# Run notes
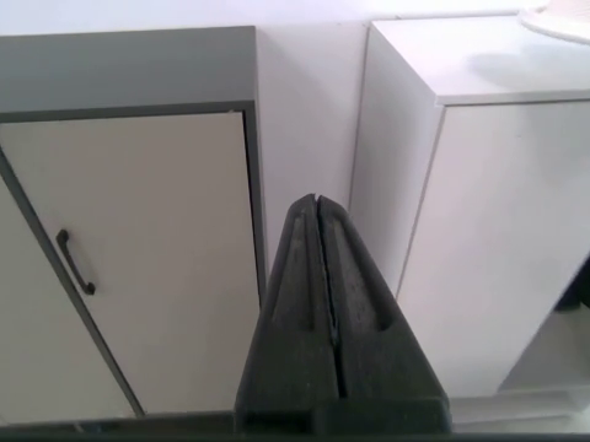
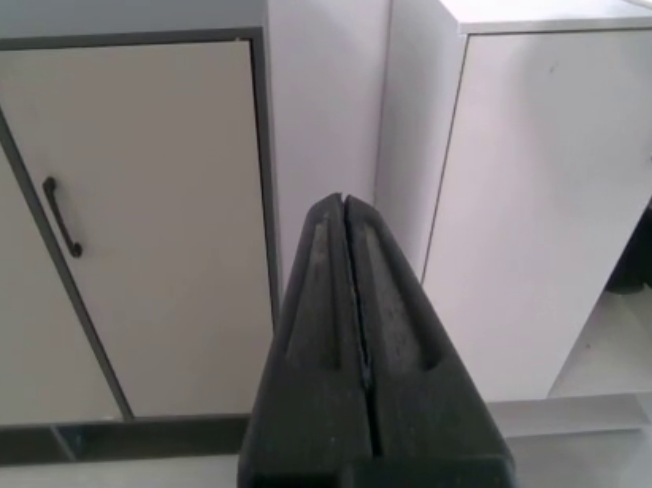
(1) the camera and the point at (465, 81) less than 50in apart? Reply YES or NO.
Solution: YES.
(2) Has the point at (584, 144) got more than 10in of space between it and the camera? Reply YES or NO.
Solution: YES.
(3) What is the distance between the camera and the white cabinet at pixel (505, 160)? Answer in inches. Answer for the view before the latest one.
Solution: 18in, roughly.
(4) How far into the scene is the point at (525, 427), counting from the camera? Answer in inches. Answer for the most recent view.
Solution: Roughly 41in from the viewpoint.
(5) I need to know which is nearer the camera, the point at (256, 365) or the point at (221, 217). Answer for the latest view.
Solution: It looks like the point at (221, 217) is nearer.
